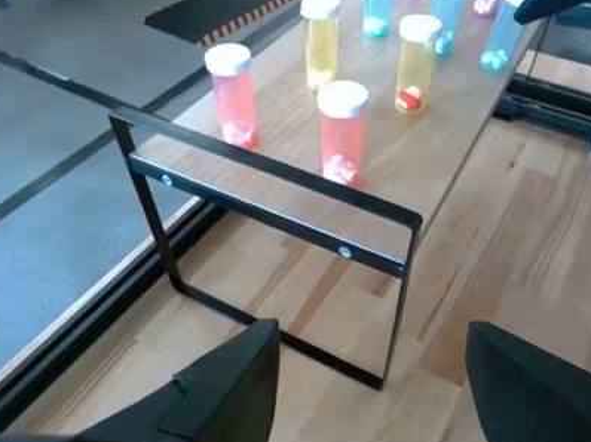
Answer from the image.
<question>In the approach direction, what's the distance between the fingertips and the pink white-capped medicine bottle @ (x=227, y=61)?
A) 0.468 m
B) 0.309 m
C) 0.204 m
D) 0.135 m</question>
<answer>C) 0.204 m</answer>
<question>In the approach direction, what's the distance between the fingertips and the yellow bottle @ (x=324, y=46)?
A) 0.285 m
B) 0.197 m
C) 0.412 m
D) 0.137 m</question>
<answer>A) 0.285 m</answer>
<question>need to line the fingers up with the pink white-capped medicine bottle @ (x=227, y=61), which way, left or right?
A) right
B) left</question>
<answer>B) left</answer>
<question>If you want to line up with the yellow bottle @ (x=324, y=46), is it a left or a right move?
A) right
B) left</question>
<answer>B) left</answer>
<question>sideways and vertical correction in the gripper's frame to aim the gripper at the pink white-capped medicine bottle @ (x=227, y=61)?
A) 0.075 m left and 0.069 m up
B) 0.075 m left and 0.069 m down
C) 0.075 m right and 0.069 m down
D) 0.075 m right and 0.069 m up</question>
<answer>A) 0.075 m left and 0.069 m up</answer>
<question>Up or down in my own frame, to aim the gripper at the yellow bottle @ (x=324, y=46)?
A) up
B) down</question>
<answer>A) up</answer>
